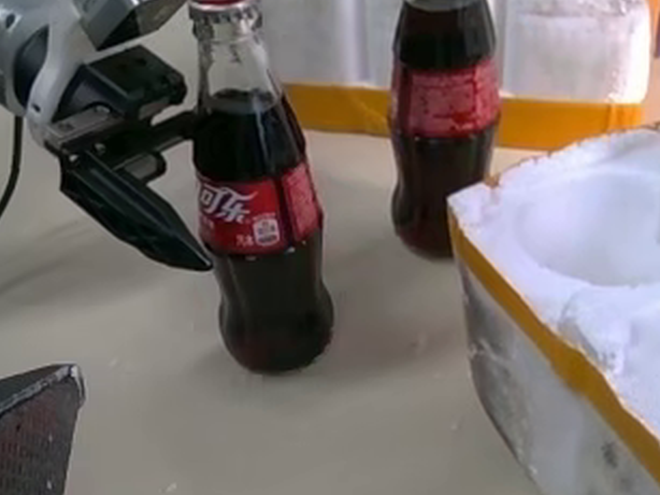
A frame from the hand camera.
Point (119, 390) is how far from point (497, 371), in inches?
7.1 inches
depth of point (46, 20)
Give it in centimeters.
39.0 centimeters
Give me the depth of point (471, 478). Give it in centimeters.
34.3 centimeters
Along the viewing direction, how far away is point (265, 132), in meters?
0.333 meters
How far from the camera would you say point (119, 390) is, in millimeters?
400 millimeters
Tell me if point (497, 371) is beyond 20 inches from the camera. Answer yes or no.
no
